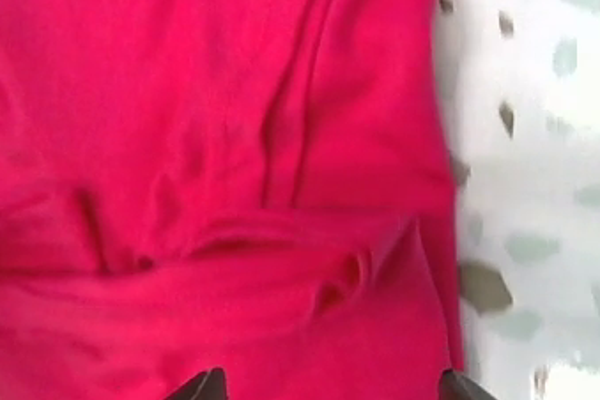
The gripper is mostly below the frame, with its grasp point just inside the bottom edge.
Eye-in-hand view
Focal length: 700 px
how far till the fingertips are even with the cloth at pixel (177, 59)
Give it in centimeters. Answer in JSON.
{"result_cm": 13.9}
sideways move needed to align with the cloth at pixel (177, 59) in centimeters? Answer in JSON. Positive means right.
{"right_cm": -5.4}
